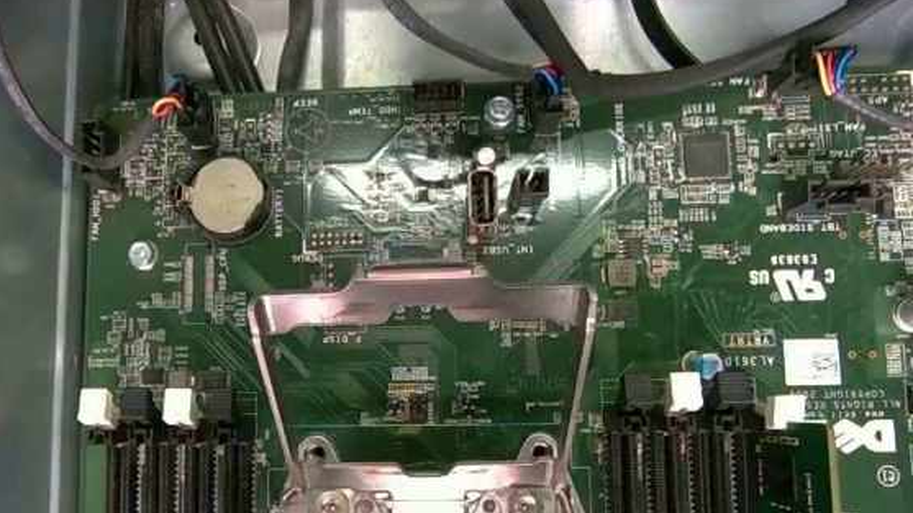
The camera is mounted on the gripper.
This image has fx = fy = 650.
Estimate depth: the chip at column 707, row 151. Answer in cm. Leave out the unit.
16.4
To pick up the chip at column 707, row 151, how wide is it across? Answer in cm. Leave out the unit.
1.1
